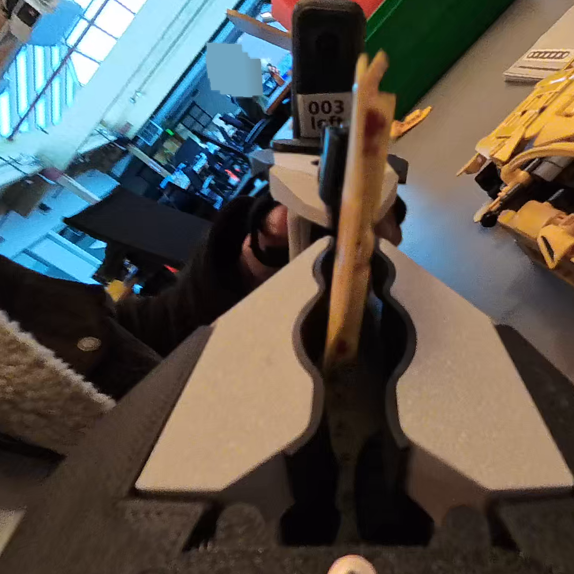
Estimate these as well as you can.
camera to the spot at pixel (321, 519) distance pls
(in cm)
about 19.4 centimetres

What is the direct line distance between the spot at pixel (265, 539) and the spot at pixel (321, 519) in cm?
about 15.4 centimetres

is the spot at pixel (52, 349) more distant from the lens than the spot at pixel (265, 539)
yes

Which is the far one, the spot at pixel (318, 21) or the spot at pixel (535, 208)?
the spot at pixel (318, 21)

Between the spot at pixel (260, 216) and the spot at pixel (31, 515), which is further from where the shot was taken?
the spot at pixel (260, 216)

